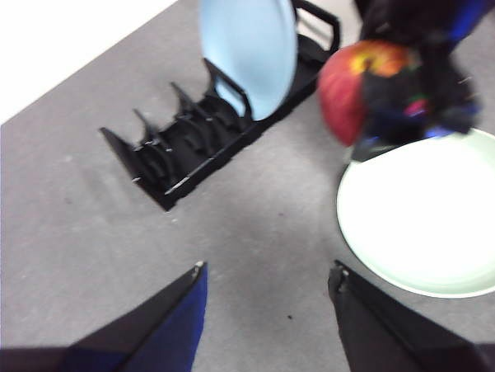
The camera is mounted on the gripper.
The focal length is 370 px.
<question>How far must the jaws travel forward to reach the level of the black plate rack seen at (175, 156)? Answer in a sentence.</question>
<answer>The black plate rack lies ahead of the gripper tips, along the gripper axis, by 406 mm.</answer>
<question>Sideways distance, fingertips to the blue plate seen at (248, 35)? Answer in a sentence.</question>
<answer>The arm's lateral step to align the jaws with the blue plate seen at (248, 35) is 28 mm to the left.</answer>
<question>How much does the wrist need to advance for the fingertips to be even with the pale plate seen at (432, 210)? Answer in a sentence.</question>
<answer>Along the tool axis, the pale plate seen at (432, 210) sits beyond the tool tip by 264 mm.</answer>
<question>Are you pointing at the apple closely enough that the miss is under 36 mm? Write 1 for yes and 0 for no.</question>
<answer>0</answer>
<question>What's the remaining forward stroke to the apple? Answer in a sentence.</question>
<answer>In the gripper's forward direction, the gap from the tips to the apple measures 157 mm.</answer>
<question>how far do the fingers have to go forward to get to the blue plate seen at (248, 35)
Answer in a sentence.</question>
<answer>Measured along the approach axis, the fingertips are short of the blue plate seen at (248, 35) by 424 mm.</answer>
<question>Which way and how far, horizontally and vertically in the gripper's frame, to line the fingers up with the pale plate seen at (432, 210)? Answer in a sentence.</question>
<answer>The in-plane displacement from the gripper axis to the pale plate seen at (432, 210) amounts to 178 mm to the right and 84 mm down.</answer>
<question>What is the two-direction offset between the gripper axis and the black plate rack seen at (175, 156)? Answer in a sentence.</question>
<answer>Aligning the claw with the black plate rack seen at (175, 156) in the gripper's frame takes 135 mm to the left and 58 mm down.</answer>
